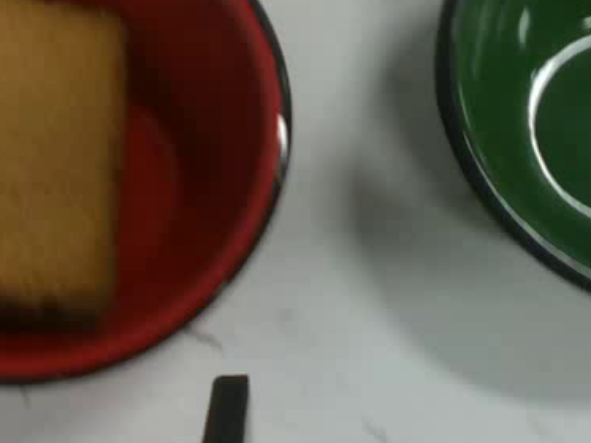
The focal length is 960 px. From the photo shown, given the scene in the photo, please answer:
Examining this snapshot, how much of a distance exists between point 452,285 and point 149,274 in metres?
0.106

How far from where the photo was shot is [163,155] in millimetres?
347

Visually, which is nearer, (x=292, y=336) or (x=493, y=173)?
(x=493, y=173)

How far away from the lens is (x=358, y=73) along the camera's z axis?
14.00 inches

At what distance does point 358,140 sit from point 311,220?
0.035 meters

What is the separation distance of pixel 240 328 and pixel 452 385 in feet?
0.251

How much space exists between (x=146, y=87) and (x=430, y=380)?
14.3 centimetres

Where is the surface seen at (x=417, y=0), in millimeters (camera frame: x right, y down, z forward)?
(46, -83, 362)

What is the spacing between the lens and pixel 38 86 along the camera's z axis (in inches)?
11.44

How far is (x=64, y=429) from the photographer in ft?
1.080

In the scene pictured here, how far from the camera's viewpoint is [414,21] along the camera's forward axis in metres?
0.360

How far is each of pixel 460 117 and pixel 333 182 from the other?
0.256ft

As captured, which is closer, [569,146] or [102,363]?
[102,363]

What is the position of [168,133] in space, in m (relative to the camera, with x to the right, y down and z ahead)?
(-0.046, -0.032, 0.346)

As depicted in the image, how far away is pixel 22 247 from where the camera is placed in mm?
281

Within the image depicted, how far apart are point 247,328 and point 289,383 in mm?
24

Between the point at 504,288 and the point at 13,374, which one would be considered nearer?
the point at 13,374

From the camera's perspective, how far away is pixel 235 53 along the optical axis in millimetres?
294

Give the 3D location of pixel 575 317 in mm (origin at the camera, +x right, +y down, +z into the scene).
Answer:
(98, 34, 337)

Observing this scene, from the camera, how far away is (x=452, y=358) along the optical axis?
0.333 meters

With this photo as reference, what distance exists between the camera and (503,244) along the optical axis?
0.342 metres
